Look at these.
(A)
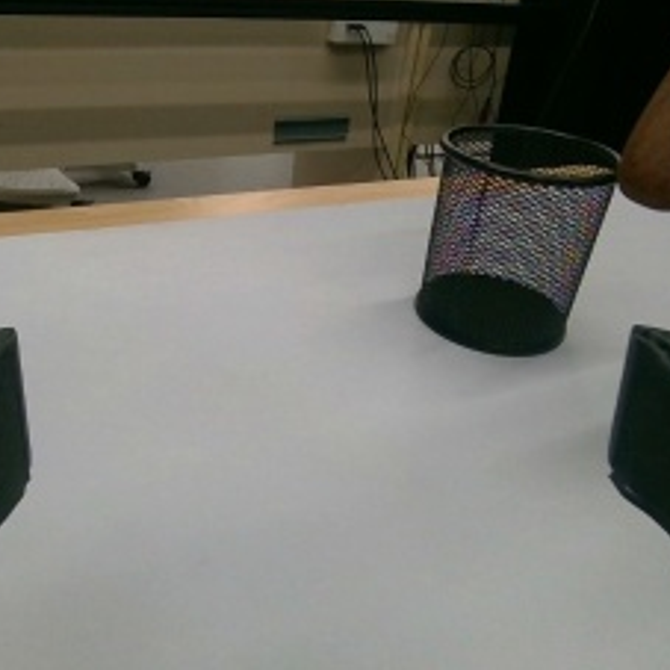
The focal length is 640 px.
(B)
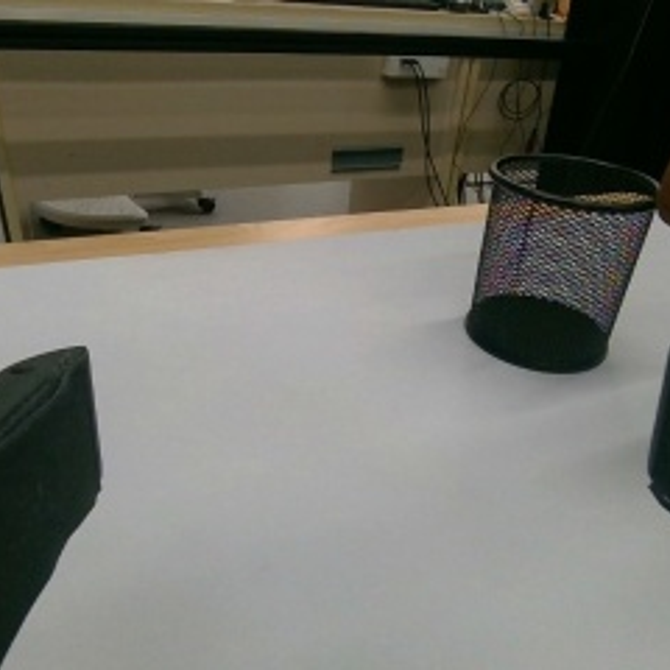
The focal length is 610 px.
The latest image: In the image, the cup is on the right.
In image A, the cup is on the right.
